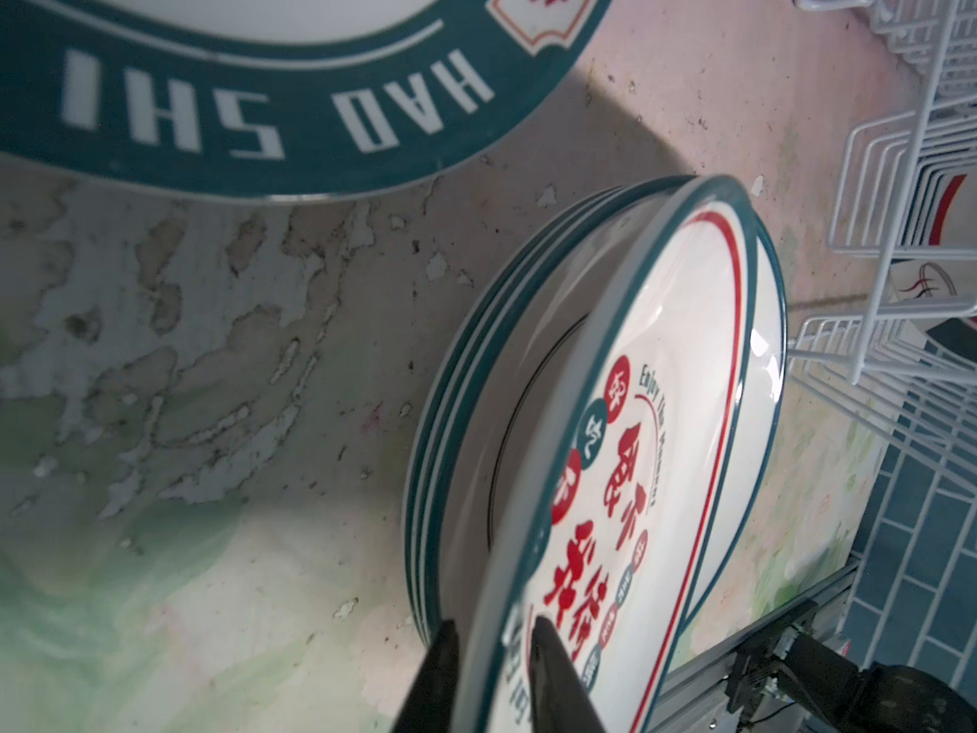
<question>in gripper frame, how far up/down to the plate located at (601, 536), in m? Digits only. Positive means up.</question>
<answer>-0.020</answer>
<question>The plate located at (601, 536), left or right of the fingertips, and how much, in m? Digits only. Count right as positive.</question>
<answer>0.040</answer>
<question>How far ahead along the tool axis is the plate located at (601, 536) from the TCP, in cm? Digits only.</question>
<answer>5.0</answer>
